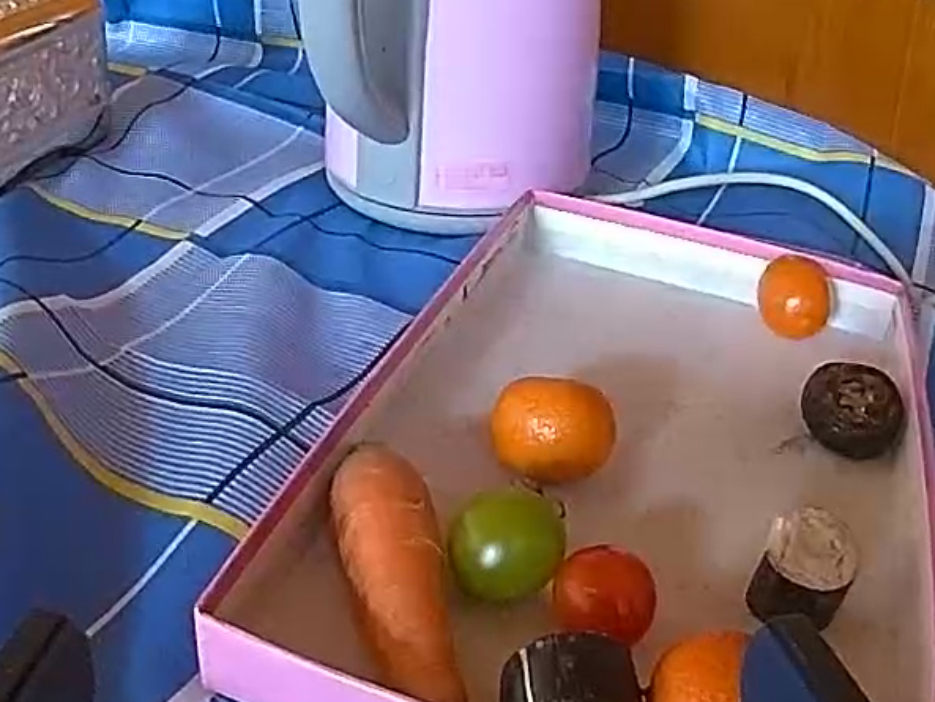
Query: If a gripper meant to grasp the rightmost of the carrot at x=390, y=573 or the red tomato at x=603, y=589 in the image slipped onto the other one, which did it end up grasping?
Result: the carrot
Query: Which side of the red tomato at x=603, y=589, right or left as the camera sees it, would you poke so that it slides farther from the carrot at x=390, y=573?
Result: left
